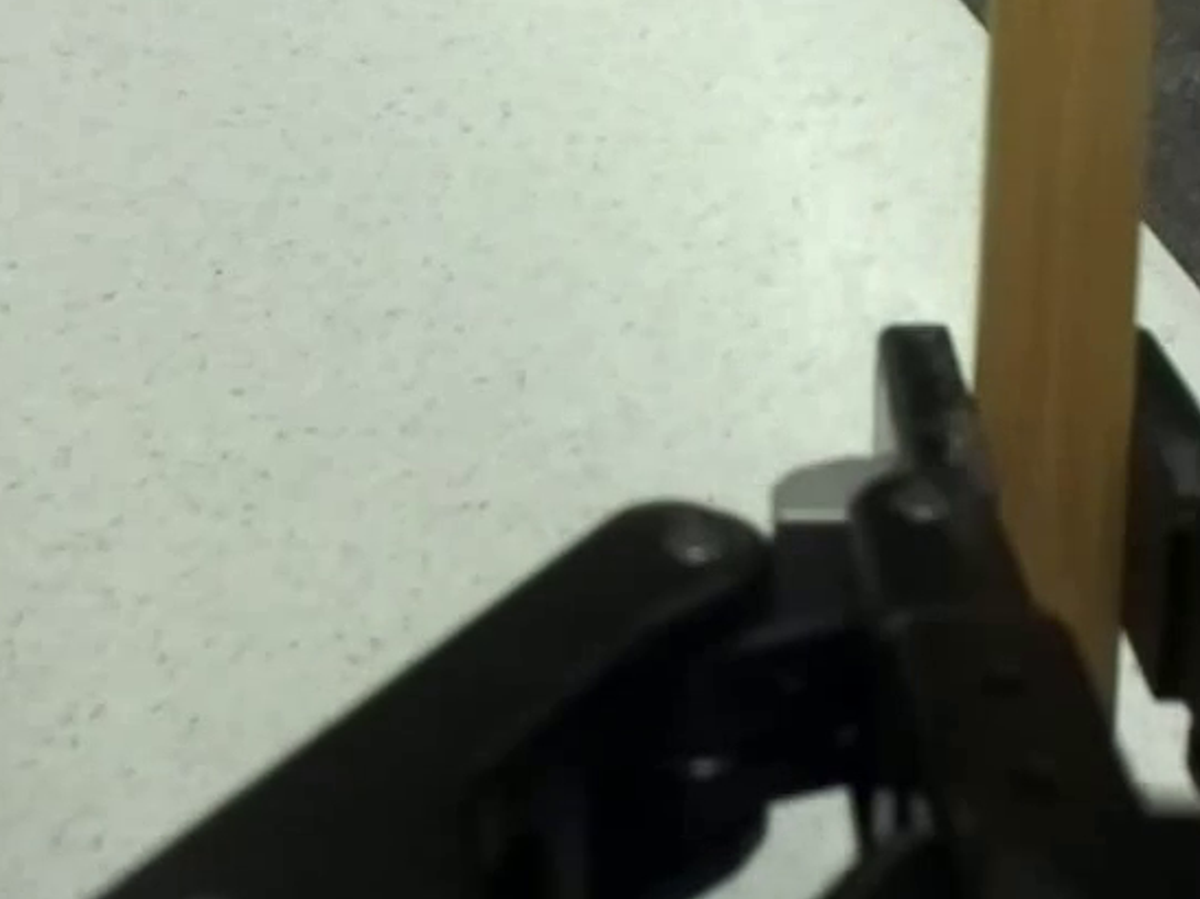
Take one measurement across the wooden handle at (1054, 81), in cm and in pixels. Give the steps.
Actual size ≈ 1.4 cm
Endpoints: (990, 78), (1148, 86)
Size in the image = √((1148 − 990)² + (86 − 78)²) = 158 px
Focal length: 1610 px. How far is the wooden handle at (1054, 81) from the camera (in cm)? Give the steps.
Depth = focal length × actual size / size in the image = 1610 × 1.4 / 158 = 14.3 cm
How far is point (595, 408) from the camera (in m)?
0.34
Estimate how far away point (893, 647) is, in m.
0.10
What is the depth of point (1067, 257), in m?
0.14
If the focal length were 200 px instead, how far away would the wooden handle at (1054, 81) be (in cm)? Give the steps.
Depth = focal length × actual size / size in the image = 200 × 1.4 / 158 = 1.8 cm
